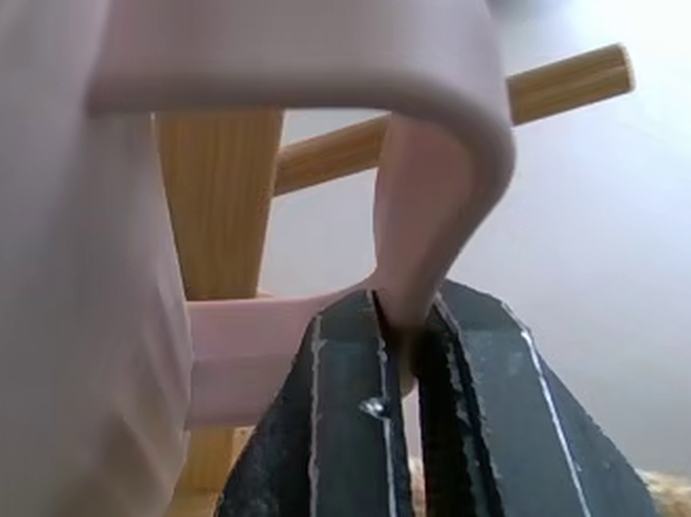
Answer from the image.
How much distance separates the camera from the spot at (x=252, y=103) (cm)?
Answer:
6.2 cm
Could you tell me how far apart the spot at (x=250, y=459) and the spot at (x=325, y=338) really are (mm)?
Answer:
16 mm
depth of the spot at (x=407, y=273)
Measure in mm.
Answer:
81 mm
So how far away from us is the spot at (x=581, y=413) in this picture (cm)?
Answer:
7.2 cm
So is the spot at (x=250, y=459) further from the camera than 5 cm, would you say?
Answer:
yes
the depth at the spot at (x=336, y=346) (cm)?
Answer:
8.0 cm
